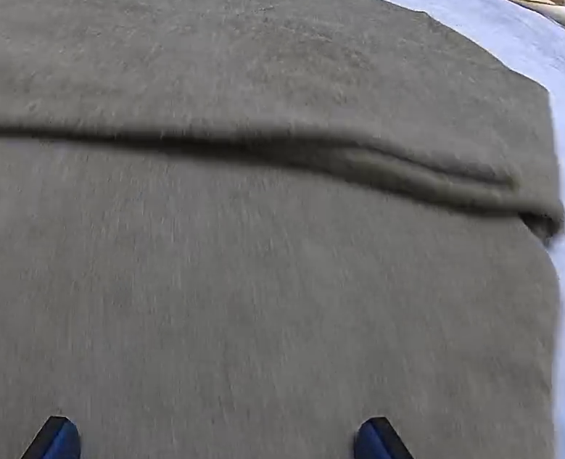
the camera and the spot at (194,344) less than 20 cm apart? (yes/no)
Yes.
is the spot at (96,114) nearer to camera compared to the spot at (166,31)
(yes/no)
Yes.
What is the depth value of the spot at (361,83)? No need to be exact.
The depth is 22 cm.
